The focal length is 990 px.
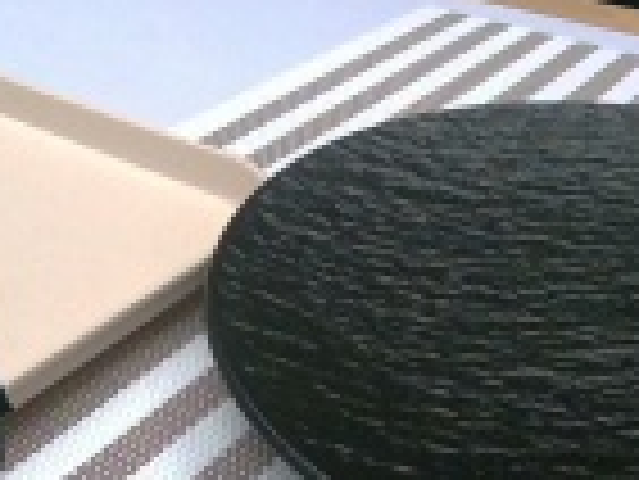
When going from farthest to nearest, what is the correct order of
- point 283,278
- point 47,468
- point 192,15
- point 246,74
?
point 192,15 > point 246,74 > point 283,278 > point 47,468

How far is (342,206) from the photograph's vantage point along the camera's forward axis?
27.9 cm

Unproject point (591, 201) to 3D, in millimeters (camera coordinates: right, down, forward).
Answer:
(82, -12, 292)

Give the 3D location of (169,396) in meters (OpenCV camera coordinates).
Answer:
(-0.035, 0.037, 0.238)

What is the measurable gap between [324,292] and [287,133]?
0.124 m

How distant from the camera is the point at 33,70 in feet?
1.361

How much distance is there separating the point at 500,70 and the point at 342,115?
3.31 inches

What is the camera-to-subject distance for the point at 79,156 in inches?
13.28

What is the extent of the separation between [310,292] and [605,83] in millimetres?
211

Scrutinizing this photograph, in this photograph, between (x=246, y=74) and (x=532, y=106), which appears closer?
(x=532, y=106)

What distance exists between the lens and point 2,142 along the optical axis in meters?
0.347

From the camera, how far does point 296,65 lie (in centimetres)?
41.7

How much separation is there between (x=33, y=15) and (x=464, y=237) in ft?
0.944

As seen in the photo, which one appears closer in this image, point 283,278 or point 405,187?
point 283,278

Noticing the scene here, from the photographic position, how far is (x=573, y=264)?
26.6cm

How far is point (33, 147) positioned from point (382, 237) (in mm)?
139

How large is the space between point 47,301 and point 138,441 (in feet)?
0.188

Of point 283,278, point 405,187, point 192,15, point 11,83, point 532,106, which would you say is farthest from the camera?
point 192,15

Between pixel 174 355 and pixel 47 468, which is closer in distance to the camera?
pixel 47 468

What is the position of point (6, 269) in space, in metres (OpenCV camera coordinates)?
(-0.086, 0.008, 0.277)

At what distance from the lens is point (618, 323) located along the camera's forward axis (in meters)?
0.243

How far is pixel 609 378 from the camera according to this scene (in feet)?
0.736

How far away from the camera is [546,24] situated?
18.26 inches
